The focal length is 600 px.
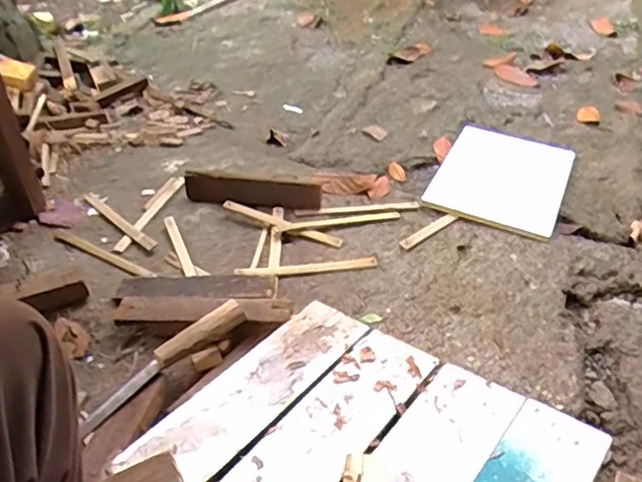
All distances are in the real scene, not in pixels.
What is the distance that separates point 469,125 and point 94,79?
1211 mm

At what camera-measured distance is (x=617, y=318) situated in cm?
114.3

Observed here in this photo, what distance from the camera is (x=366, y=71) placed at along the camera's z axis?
79.83 inches

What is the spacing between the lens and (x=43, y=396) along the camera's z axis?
390 mm

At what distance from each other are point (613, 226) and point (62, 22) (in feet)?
7.182

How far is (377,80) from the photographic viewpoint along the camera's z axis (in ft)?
6.494

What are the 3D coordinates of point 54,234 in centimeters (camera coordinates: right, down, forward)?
(-59.4, -1.4, 133.4)

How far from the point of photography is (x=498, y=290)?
1180mm

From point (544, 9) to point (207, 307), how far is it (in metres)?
2.251

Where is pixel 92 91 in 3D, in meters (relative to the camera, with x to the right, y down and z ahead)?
(-0.732, -0.479, 1.915)

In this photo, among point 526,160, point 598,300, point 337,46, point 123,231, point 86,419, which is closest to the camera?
point 86,419

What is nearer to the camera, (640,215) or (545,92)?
(640,215)

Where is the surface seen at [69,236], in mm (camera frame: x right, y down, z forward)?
(-562, -10, 1335)

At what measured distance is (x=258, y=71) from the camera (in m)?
2.136

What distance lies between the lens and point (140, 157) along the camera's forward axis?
1.634 m

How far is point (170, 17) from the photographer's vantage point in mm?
2558

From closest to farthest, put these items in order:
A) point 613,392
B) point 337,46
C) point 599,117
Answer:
point 613,392
point 599,117
point 337,46

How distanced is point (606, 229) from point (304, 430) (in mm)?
1054

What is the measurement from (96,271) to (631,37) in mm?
2130

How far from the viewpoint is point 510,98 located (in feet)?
6.149

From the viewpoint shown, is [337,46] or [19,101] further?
[337,46]

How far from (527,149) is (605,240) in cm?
36.7
